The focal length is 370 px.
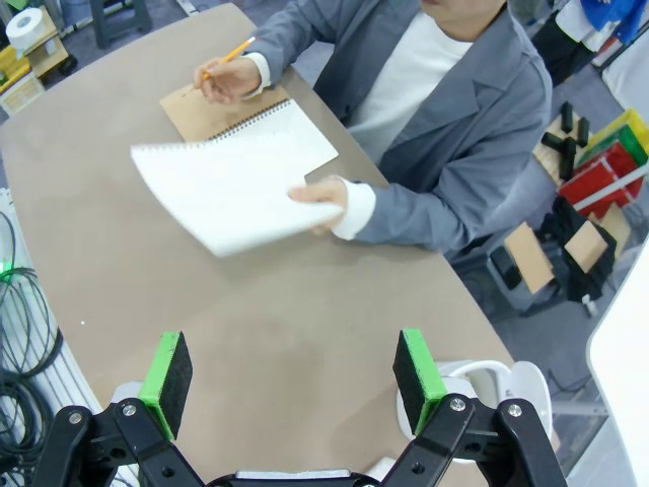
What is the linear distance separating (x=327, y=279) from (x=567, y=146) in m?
2.19

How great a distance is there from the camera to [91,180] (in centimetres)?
53.4

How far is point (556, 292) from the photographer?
1.42 metres

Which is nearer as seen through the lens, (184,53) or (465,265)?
(184,53)

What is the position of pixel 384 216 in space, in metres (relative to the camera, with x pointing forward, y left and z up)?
(0.525, -0.085, 0.051)

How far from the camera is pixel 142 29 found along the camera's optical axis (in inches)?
64.53

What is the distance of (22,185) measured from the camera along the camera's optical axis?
50.3cm

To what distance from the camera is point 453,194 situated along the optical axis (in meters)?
0.56

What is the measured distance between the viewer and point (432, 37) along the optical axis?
1.594ft

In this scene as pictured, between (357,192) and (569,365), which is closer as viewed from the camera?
(357,192)

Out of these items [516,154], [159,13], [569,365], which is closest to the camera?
[516,154]

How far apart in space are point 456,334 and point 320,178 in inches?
13.59

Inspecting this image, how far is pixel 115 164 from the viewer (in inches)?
21.59

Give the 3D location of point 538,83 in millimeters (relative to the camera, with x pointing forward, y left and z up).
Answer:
(438, -313, 247)

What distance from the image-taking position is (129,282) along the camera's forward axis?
1.656 feet

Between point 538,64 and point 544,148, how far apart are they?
6.216 ft

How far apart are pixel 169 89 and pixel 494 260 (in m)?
1.10

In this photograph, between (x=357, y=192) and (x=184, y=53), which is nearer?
(x=357, y=192)

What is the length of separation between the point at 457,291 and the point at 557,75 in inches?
59.48

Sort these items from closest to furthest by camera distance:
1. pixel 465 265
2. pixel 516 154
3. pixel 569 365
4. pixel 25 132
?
1. pixel 516 154
2. pixel 25 132
3. pixel 465 265
4. pixel 569 365

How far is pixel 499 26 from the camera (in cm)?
42.3

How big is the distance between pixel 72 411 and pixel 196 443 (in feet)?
1.51

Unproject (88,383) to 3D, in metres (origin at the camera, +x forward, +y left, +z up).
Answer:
(0.451, 0.356, -0.196)
